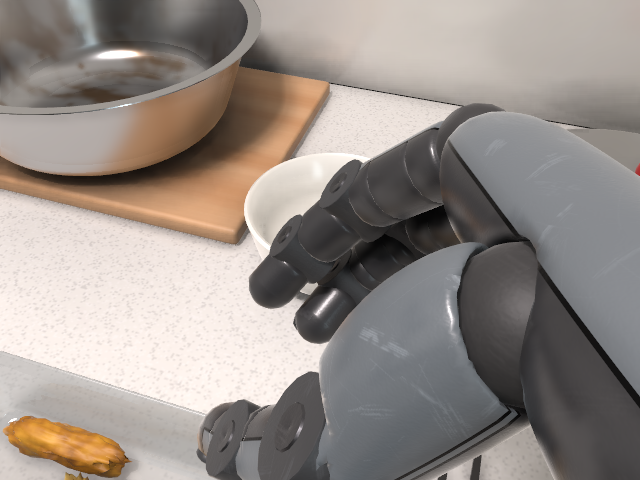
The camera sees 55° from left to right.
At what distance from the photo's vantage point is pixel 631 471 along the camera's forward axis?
60 millimetres

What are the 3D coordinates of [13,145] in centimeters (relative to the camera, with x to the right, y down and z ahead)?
(-21.3, -6.6, 42.6)

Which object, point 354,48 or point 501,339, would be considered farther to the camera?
point 354,48

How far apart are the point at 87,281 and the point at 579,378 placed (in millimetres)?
395

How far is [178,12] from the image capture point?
57.3 cm

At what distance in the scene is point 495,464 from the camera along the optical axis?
1.064ft

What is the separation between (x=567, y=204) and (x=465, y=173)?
2.7cm

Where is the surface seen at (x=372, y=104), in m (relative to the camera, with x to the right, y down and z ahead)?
(0.051, -0.131, 0.590)

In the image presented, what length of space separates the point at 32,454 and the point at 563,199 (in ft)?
1.027

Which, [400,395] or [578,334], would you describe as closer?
[578,334]

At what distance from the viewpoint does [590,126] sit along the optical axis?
56.4cm

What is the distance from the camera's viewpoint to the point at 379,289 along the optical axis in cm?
10.0

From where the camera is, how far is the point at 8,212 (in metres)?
0.466

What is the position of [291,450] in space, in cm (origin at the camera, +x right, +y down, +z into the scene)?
(-0.5, 3.7, 10.9)

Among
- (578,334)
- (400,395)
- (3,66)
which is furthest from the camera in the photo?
(3,66)

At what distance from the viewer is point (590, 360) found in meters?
0.067

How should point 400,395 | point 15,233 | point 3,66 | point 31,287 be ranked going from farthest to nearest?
point 3,66
point 15,233
point 31,287
point 400,395

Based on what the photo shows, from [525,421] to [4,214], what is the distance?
0.464 meters

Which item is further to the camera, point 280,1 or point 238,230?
point 280,1

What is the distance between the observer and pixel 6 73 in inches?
21.32

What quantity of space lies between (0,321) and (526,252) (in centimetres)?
38.4

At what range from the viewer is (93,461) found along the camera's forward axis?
303mm
